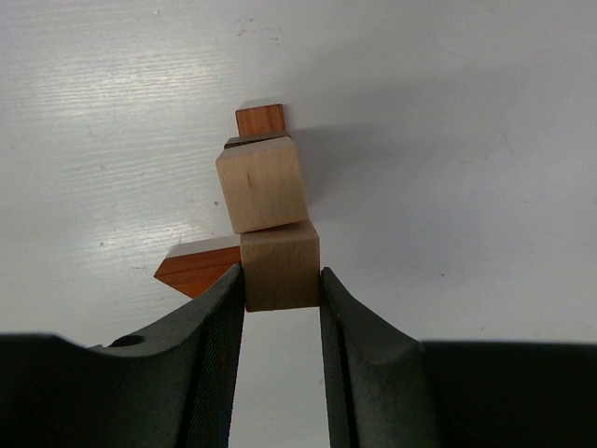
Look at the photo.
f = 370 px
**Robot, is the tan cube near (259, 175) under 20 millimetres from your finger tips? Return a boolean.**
false

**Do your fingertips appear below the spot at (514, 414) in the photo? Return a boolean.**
false

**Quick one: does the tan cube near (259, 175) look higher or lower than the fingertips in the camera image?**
higher

